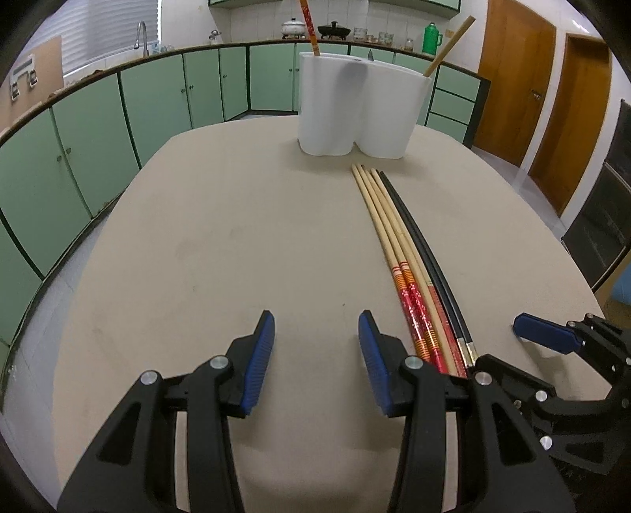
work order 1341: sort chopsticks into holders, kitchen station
**Question:** How much more distant from the viewpoint is the white holder located at (361,111) than point (174,206)? Use a full sentence.
**Answer:** Depth-wise, the white holder located at (361,111) exceeds point (174,206) by 3.5 centimeters.

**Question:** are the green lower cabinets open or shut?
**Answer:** the green lower cabinets are shut.

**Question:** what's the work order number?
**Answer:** the work order number is 1341.

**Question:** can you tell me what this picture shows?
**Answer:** a robot gripper is over a pale table with some chopsticks and white holders on it, in a kitchen with green cabinets.

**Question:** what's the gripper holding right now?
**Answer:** nothing

**Question:** Tell me if the point located at (197,237) is beyond 30 centimeters from the camera.
**Answer:** Nope.

